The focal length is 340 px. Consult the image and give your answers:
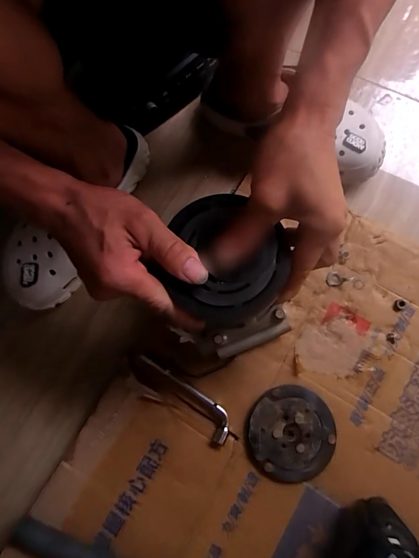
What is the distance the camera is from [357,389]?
1.393ft

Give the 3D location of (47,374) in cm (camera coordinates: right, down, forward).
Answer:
(-20.7, 11.9, 48.3)

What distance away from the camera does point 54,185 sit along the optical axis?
268 millimetres

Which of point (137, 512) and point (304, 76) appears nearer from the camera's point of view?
point (304, 76)

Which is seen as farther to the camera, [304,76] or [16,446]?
[16,446]

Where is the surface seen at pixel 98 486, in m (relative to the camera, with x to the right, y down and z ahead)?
(-0.124, 0.233, 0.436)

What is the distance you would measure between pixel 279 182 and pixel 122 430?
0.354 m

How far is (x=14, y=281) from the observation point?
46.1cm

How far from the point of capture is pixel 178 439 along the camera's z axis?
0.438m

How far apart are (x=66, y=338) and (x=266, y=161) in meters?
0.381

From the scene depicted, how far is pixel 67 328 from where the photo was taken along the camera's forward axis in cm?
49.6

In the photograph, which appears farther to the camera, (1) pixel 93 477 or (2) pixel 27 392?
(2) pixel 27 392

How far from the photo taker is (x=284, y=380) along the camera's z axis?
43.7 cm

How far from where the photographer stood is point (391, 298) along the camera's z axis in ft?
1.415

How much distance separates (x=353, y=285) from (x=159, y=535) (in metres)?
0.369

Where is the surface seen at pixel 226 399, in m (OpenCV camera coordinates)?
(0.023, 0.143, 0.437)

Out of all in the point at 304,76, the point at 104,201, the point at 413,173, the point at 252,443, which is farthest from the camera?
the point at 413,173

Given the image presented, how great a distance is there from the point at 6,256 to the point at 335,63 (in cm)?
44.3

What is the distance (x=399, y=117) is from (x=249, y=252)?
403mm

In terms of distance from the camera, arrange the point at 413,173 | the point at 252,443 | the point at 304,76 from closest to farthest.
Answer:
the point at 304,76
the point at 252,443
the point at 413,173

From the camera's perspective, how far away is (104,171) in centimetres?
40.7

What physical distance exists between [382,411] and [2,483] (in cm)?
45.8

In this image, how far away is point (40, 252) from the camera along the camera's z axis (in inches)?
17.83
